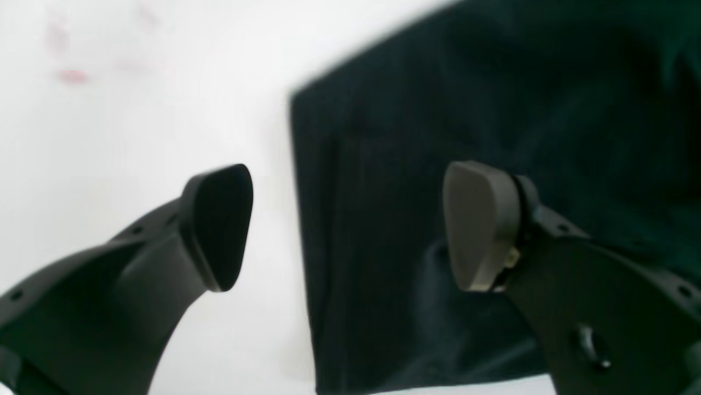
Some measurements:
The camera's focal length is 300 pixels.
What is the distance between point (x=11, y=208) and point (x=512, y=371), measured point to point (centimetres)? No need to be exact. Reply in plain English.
The distance from point (x=11, y=208) to point (x=512, y=371) is 39 centimetres.
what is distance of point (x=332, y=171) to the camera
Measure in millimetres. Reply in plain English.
The z-distance from the camera to point (x=332, y=171) is 195 millimetres.
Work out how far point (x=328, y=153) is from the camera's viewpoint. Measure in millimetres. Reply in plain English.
The camera sees point (x=328, y=153) at a depth of 196 millimetres.
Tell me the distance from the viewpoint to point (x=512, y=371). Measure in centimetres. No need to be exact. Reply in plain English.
Point (x=512, y=371) is at a depth of 18 centimetres.
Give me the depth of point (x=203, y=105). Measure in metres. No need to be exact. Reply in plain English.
The range from the camera to point (x=203, y=105) is 0.21 metres.
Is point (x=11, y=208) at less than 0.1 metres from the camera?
no
